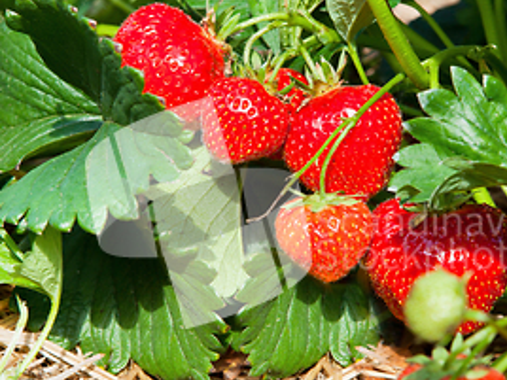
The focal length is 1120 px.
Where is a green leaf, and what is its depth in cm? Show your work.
Position in the image: (131, 314)
Edges: (65, 269), (209, 369)
Size in pixels = √((209 - 65)² + (369 - 269)²) = 175 px
Physical size ≈ 5.2 cm
Distance from the camera = focal length · physical size / size in pixels = 1120 · 5.2 / 175 = 33.3 cm
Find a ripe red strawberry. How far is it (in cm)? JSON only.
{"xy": [441, 248], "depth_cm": 29.2}
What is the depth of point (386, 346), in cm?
34.1
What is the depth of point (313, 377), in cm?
32.9
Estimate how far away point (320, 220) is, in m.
0.294
